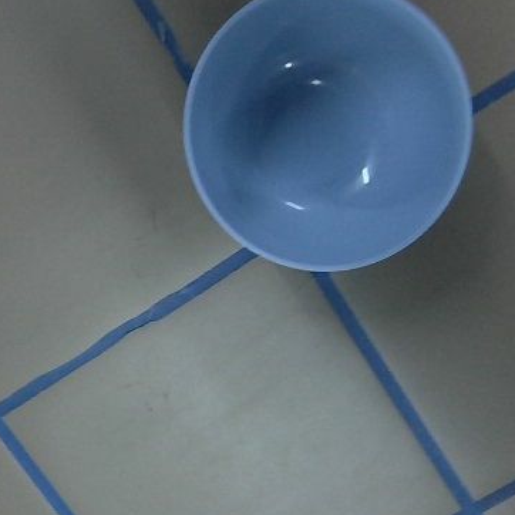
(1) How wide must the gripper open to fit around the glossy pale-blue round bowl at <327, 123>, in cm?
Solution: 15.9 centimeters
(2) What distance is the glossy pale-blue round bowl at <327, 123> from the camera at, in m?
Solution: 0.413 meters
